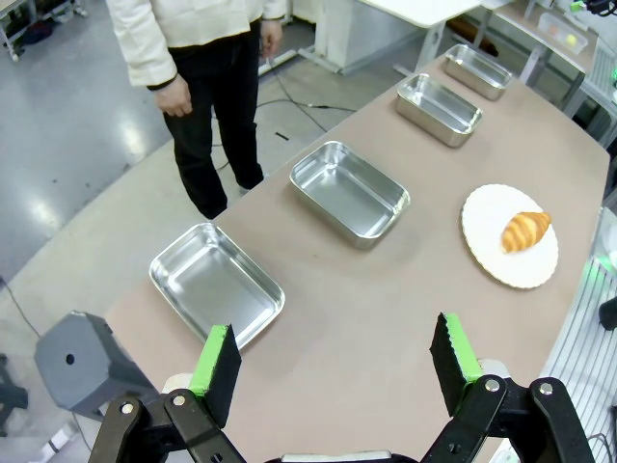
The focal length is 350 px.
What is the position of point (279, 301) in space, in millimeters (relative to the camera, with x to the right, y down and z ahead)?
(-40, 88, 469)

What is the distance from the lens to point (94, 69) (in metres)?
2.214

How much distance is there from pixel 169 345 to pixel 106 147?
6.022 ft

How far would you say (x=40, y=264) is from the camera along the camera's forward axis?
145.6 cm

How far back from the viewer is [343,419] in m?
0.439

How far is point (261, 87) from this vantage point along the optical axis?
2.080 metres

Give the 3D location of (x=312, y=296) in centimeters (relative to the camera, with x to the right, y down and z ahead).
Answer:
(0.7, 9.1, 52.5)

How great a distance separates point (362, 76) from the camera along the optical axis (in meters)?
2.179

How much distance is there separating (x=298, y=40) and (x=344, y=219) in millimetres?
2330

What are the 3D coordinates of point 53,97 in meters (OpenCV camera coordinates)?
(-2.002, -1.089, 2.070)

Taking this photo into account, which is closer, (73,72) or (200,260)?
(200,260)

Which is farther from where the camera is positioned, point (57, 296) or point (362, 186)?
point (57, 296)

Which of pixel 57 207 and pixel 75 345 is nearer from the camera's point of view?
pixel 75 345

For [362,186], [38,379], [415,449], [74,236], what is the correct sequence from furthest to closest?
[74,236], [38,379], [362,186], [415,449]

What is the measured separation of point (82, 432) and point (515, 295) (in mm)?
1593

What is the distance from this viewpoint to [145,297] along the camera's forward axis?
50.2cm

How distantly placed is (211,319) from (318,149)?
332mm

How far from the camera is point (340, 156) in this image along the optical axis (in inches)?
24.15

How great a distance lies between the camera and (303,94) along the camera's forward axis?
6.756 feet

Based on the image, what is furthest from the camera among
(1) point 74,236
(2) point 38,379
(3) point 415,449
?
(1) point 74,236

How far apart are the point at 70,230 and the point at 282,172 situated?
1532 millimetres

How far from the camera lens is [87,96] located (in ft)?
6.745

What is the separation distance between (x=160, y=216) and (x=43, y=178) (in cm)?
94.8
